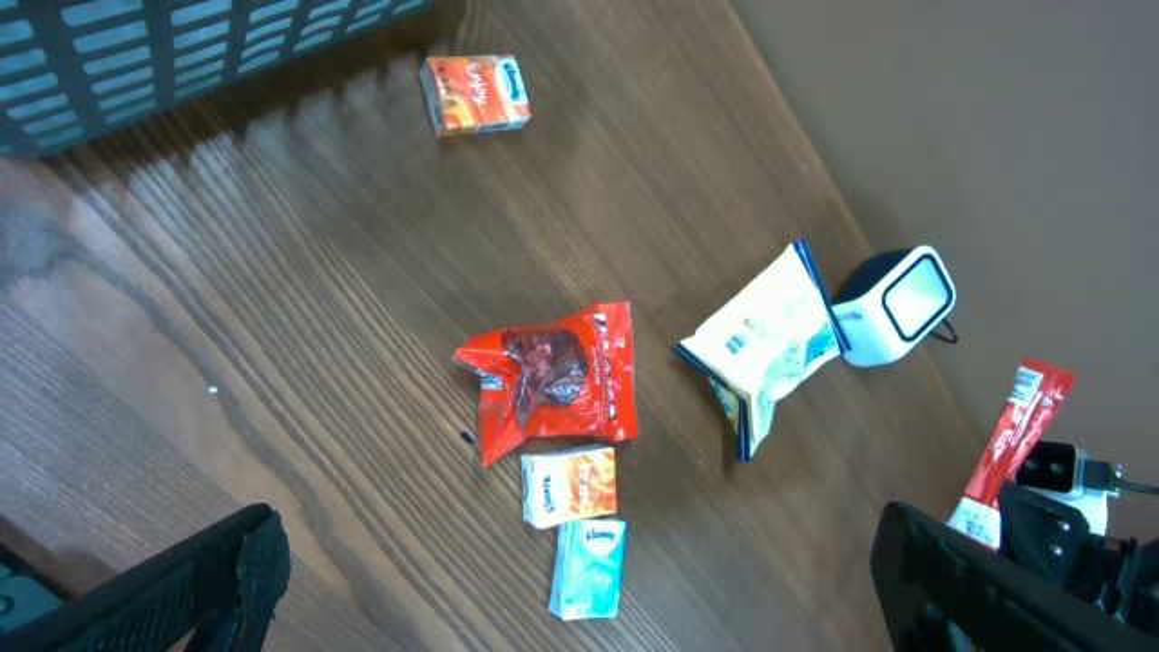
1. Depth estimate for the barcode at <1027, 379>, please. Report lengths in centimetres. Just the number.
42.6
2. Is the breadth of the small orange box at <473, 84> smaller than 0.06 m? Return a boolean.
False
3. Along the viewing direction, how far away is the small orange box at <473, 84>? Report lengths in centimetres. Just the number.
43.6
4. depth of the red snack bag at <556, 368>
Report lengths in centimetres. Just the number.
42.6
